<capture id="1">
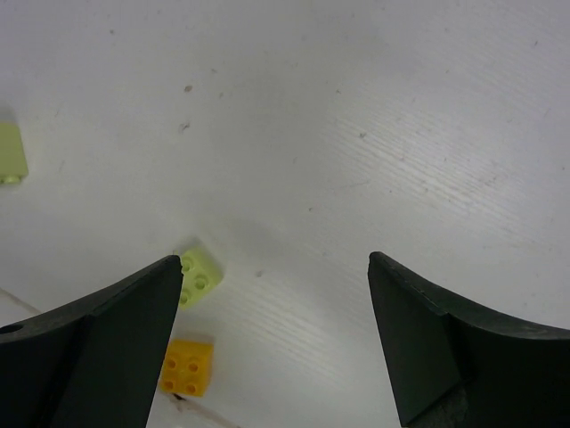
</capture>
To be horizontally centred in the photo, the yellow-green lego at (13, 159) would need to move right.
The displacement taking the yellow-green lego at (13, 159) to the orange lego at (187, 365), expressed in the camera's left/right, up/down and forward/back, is 5.2 inches right, 5.7 inches down and 0.4 inches back.
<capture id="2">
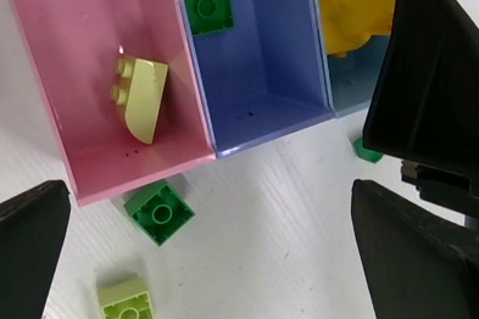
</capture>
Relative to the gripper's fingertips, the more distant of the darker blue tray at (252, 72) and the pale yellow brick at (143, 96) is the darker blue tray.
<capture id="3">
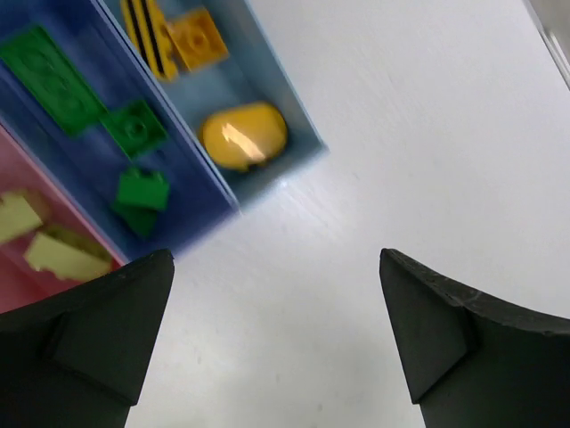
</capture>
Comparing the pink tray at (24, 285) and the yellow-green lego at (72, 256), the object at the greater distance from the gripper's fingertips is the pink tray.
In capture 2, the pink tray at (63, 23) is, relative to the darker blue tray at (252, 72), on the left.
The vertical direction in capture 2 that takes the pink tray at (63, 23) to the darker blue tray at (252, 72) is down.
